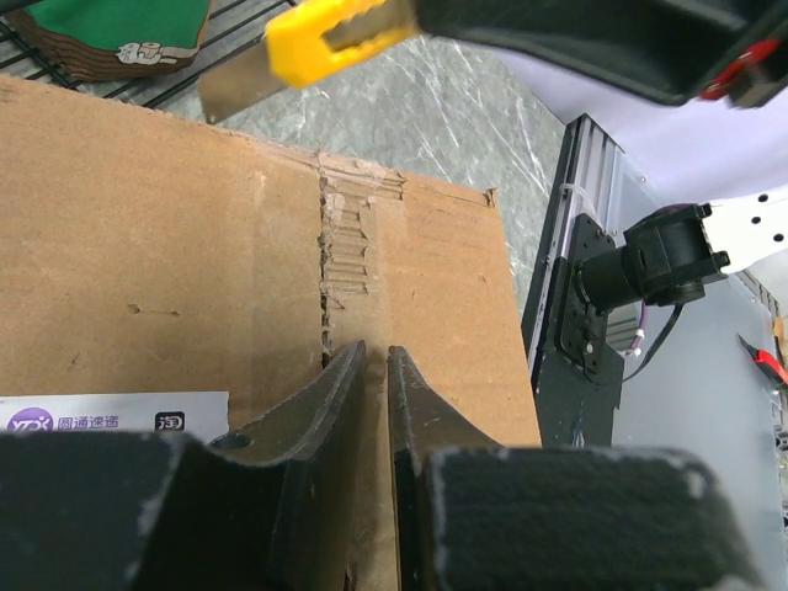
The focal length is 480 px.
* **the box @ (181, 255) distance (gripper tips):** 6.2 centimeters.
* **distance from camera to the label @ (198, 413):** 12.0 centimeters.
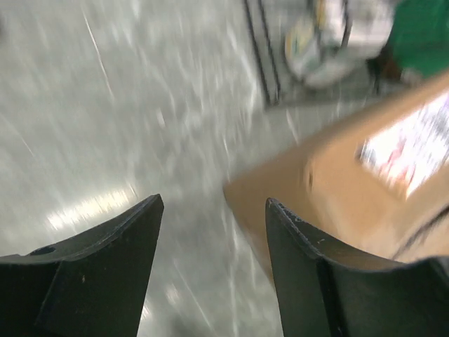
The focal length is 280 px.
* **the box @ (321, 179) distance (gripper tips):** 8.5 centimeters.
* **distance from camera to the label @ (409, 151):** 21.7 centimeters.
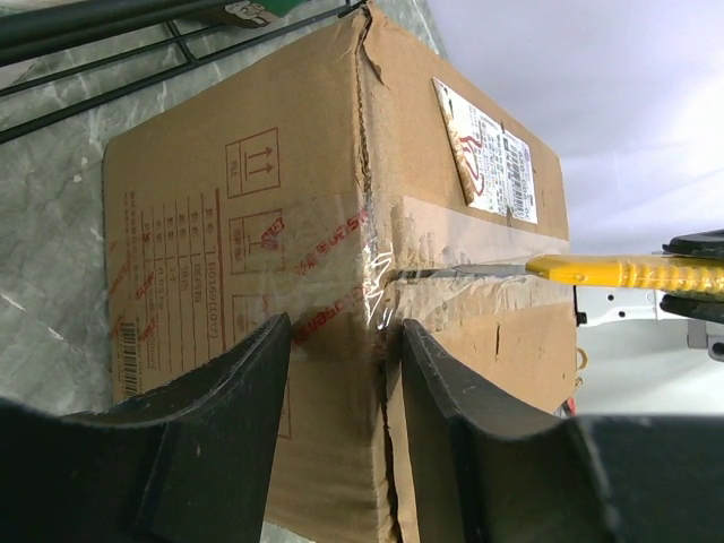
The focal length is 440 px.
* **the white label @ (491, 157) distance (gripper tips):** 12.6 centimeters.
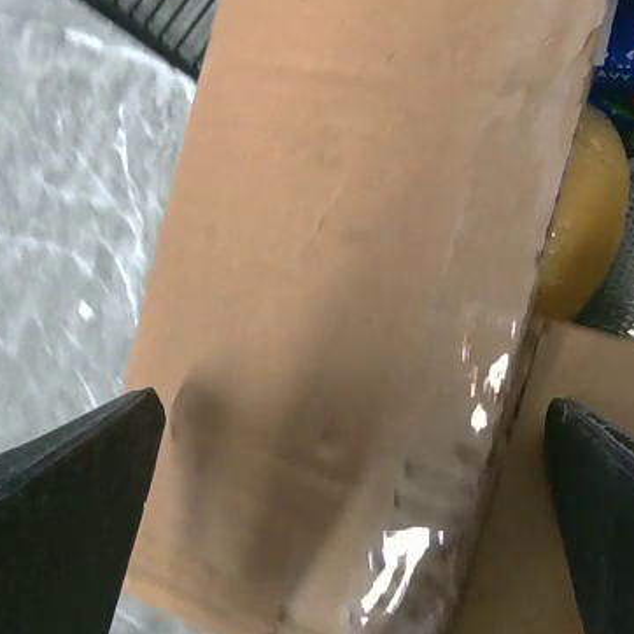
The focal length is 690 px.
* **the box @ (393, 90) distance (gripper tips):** 7.0 centimeters.
